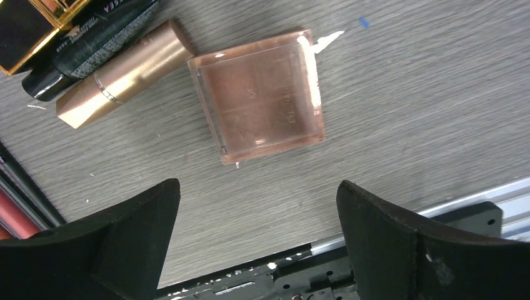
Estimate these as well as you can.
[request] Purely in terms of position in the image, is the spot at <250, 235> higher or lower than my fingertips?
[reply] lower
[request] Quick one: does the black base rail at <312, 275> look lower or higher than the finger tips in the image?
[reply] lower
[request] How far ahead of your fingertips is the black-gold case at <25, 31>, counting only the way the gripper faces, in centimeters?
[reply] 3.7 cm
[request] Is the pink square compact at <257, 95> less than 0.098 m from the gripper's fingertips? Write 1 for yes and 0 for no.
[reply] 1
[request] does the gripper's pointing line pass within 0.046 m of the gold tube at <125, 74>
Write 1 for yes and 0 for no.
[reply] 0
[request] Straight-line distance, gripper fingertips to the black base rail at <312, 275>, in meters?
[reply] 0.135 m
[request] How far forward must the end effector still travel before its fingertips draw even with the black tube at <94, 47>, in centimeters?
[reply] 3.9 cm
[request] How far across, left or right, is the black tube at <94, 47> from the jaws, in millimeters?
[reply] 77 mm to the left
